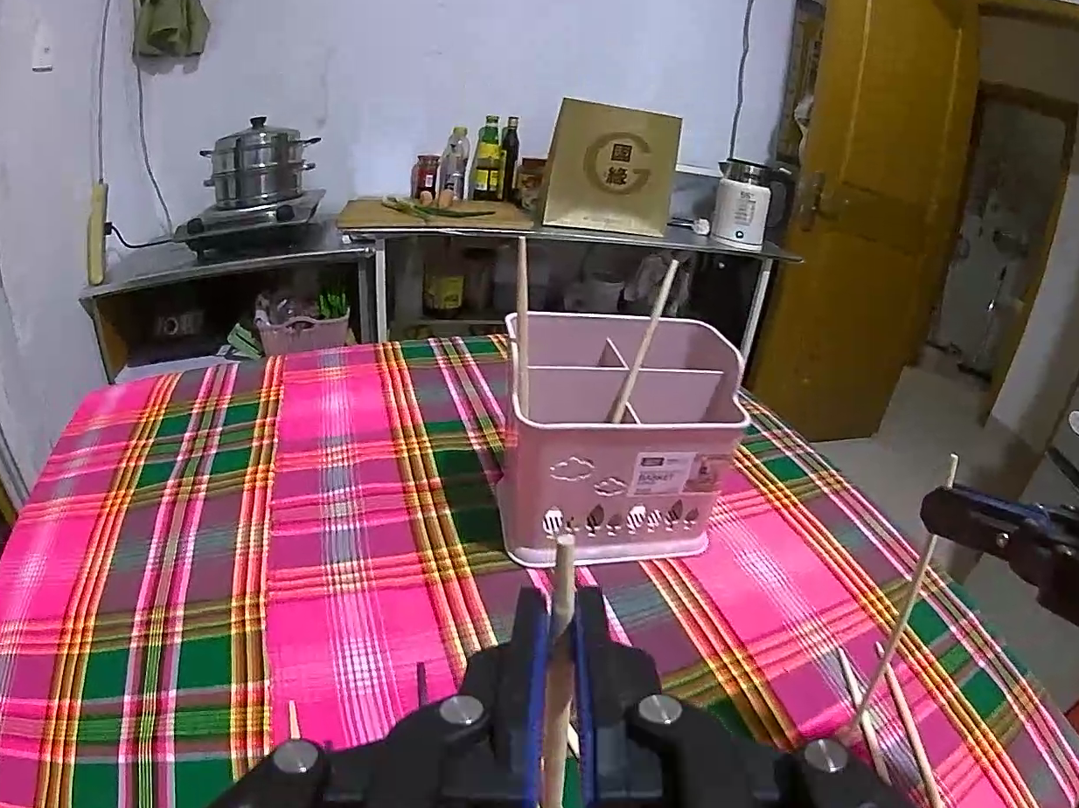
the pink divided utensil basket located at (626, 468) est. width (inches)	5.6
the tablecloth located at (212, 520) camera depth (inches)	13.5
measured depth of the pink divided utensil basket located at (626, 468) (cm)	32.1
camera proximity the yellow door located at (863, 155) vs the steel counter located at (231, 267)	steel counter
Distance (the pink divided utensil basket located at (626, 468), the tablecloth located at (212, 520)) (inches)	11.9
